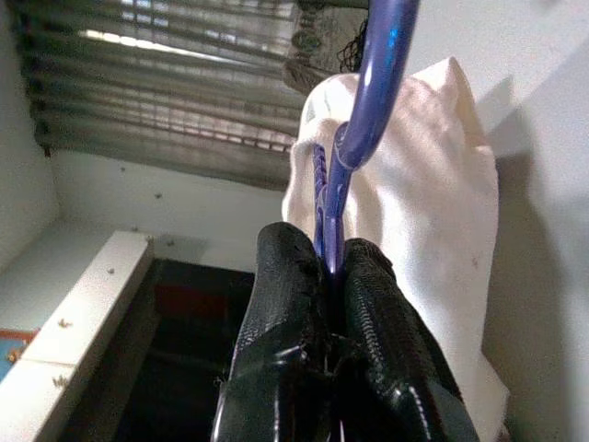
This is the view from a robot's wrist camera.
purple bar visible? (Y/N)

Y

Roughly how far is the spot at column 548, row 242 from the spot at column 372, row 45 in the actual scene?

18.3 centimetres

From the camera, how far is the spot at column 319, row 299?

6.7 centimetres

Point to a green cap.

not in the image

